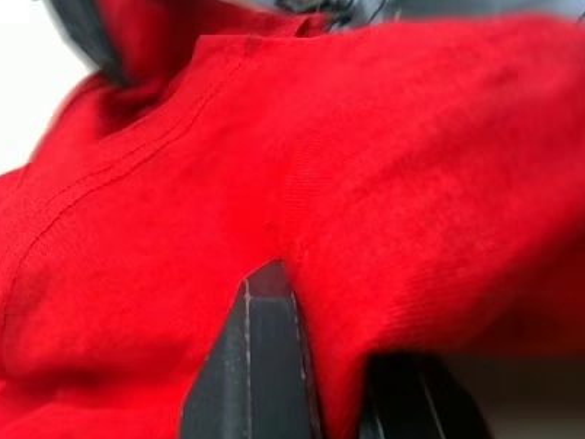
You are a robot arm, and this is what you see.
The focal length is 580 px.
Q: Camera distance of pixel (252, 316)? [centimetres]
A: 6.8 cm
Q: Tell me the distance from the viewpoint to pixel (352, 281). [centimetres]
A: 6.8 cm
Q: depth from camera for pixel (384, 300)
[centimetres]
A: 6.5 cm
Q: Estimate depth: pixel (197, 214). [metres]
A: 0.122 m
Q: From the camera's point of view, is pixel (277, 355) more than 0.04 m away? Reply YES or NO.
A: YES
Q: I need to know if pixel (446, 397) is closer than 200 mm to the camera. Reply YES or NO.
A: YES
